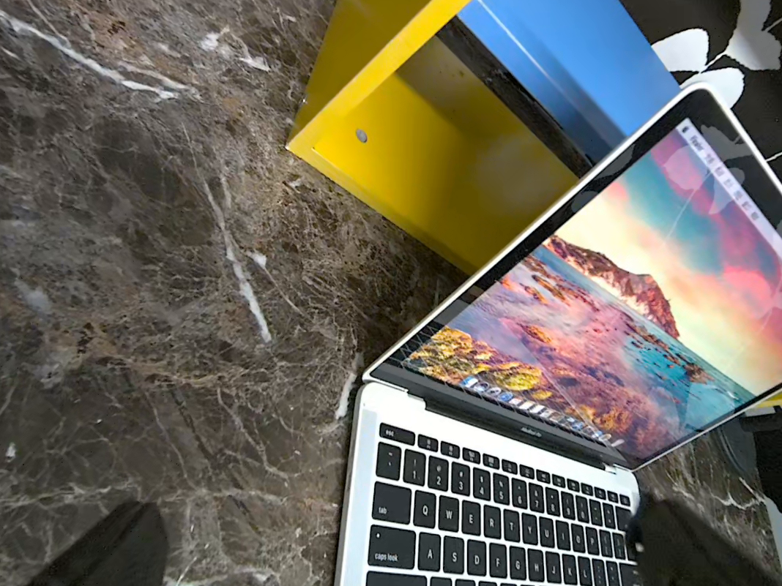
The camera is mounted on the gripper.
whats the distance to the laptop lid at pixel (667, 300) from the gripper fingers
23.1 centimetres
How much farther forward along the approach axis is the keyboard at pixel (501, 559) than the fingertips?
12.3 centimetres
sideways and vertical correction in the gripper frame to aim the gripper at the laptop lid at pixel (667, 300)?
14.9 centimetres right / 6.1 centimetres down
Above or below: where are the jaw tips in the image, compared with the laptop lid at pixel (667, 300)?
below
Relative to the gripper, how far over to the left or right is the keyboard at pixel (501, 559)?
6.2 centimetres right
